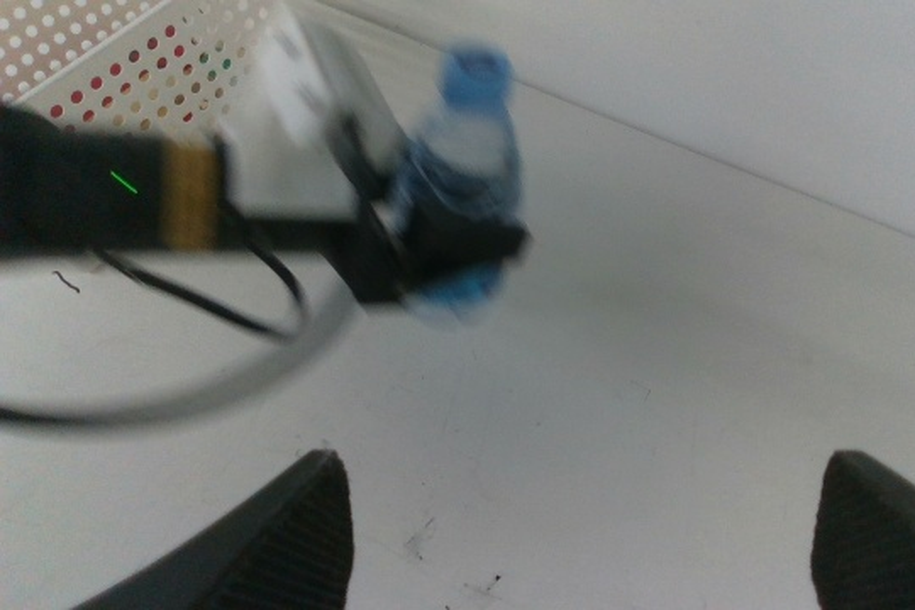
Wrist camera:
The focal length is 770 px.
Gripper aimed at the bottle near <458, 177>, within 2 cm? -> no
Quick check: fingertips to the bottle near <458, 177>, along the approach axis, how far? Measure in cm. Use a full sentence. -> To be level with the bottle near <458, 177>, the gripper must still advance 24.0 cm.
